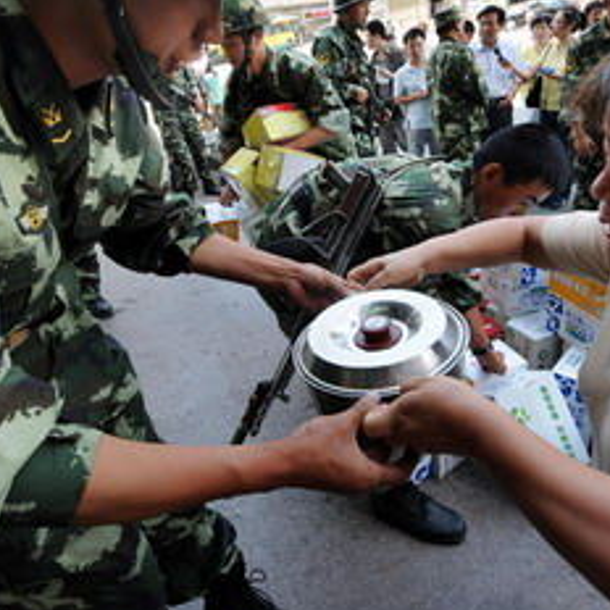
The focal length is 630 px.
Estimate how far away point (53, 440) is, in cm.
66.8
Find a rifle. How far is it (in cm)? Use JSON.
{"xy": [337, 264], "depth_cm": 127.1}
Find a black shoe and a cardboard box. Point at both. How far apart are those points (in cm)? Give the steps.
Black shoe: at (419, 514), depth ≈ 134.1 cm
Cardboard box: at (571, 387), depth ≈ 144.2 cm
Difference across the image ≈ 43.9 cm
Depth difference = 144.2 - 134.1 = 10.1 cm
Distance = sqrt(difference across the image^2 + depth difference^2) = sqrt(43.9^2 + 10.1^2) = 45.0 cm
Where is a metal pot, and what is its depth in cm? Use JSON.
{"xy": [377, 345], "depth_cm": 88.0}
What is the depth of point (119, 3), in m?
0.732
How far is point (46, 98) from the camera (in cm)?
78.5
